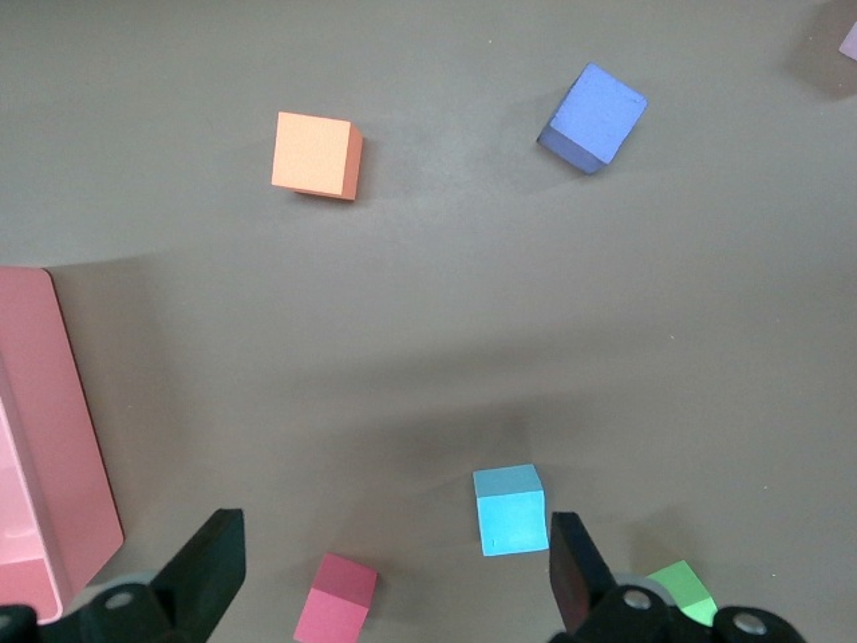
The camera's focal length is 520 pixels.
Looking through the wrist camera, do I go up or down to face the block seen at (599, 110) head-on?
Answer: up
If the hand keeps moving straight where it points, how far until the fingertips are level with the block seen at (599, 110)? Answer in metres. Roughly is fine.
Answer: 0.27
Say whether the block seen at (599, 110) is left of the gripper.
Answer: no
